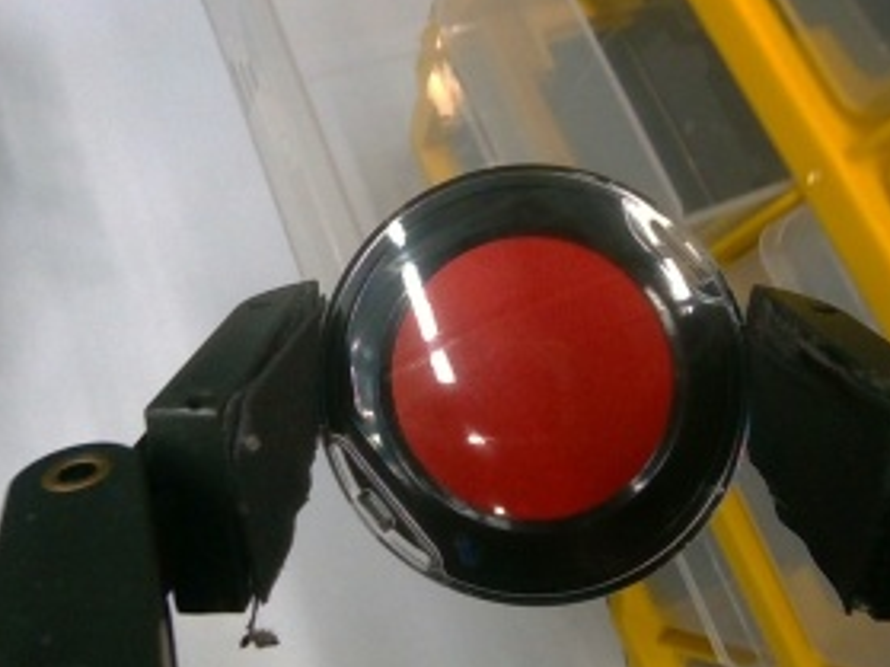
Judging by the image, how wide do you think the round red-faced button is?
Answer:
3.4 cm
Estimate the distance between the camera and the round red-faced button.
Answer:
8.3 cm
